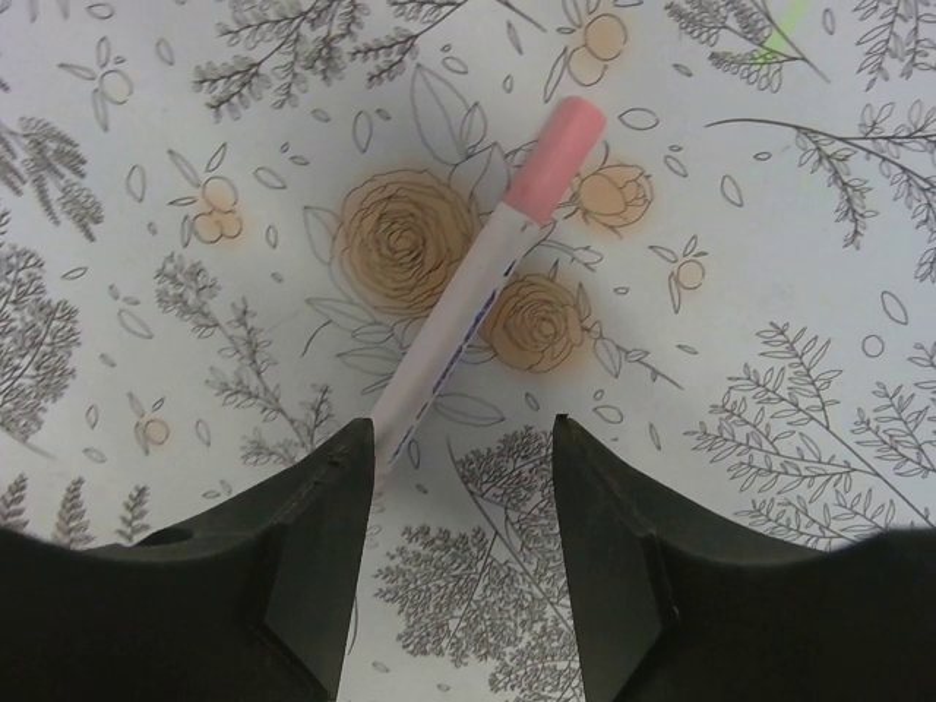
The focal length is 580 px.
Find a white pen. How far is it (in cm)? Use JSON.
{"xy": [471, 304], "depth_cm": 15.2}
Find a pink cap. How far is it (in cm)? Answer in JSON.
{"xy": [560, 152], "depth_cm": 14.0}
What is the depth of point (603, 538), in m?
0.091
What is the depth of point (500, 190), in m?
0.150
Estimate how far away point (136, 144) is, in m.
0.150
